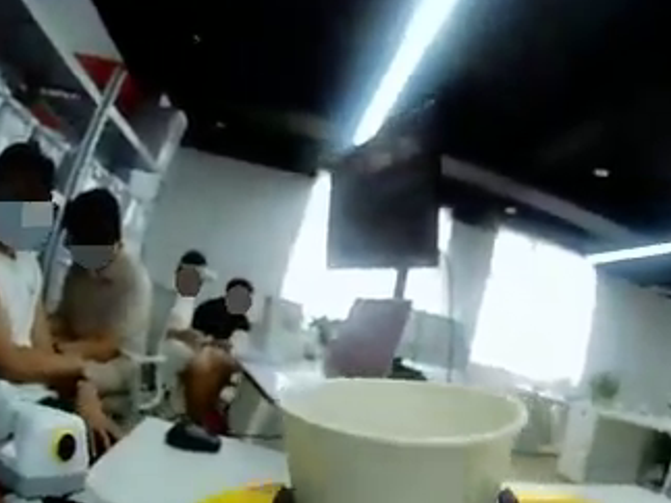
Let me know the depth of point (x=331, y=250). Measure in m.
1.344 meters
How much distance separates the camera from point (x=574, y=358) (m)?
5.173 meters
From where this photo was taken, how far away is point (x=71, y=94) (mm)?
2036 millimeters
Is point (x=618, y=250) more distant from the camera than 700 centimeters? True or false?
false
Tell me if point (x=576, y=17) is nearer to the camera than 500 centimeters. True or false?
true
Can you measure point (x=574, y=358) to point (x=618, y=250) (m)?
1.583 meters
